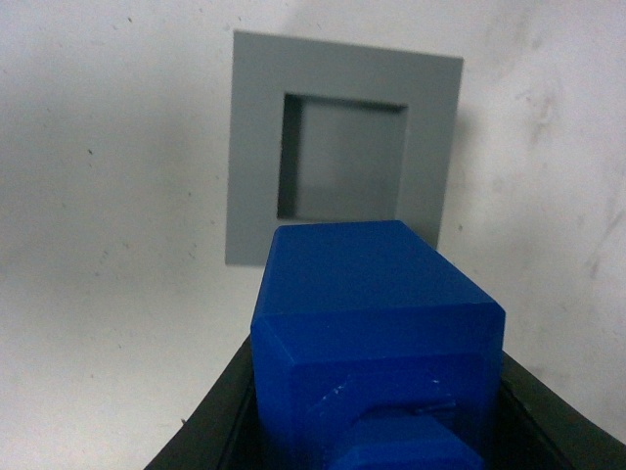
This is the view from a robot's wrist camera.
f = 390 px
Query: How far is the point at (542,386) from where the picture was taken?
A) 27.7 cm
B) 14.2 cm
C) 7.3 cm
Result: C
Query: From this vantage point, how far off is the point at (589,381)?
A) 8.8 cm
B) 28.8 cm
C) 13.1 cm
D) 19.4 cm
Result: B
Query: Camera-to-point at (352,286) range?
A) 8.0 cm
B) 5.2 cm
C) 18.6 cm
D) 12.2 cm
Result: A
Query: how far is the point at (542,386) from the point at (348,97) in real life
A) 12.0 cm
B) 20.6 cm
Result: A
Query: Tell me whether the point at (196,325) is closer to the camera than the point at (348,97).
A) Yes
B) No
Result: B
